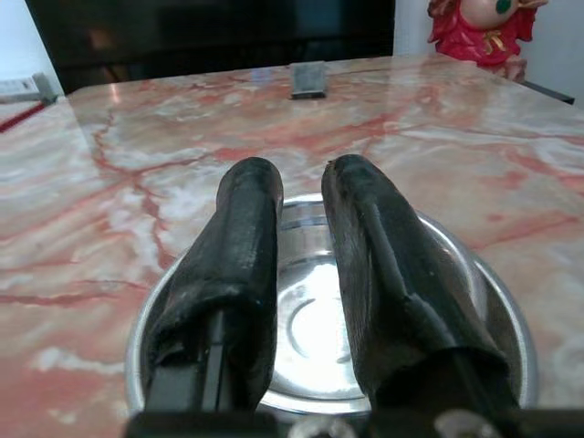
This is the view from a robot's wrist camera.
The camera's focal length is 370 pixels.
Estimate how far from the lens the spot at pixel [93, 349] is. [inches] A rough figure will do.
9 in.

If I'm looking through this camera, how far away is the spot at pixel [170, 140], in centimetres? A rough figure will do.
51 cm.

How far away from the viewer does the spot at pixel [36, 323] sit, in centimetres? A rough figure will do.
25 cm.

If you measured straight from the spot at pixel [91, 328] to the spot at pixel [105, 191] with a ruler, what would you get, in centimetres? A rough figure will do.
20 cm.

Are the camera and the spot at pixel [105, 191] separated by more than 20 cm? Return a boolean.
True

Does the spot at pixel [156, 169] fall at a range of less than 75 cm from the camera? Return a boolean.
True

